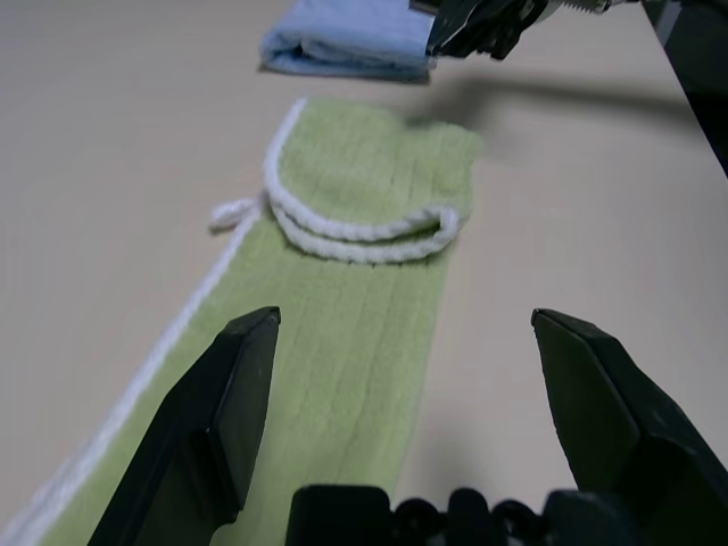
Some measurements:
(1) What's the distance from my viewpoint to the spot at pixel (577, 360) in millimetres? Number only.
Solution: 99
(2) What's the distance from my viewpoint to the spot at pixel (257, 477) in millimetres? Number only.
Solution: 172
(3) What's the distance from my viewpoint to the spot at pixel (515, 291) in millimetres? Number only.
Solution: 246
(4) What's the distance from my viewpoint to the spot at pixel (317, 480) in millimetres? Number only.
Solution: 172
(5) What's the distance from my viewpoint to the spot at pixel (282, 489) in millimetres? Number only.
Solution: 168
(6) What's the distance from my viewpoint to the spot at pixel (576, 418) in millimetres? Number only.
Solution: 96
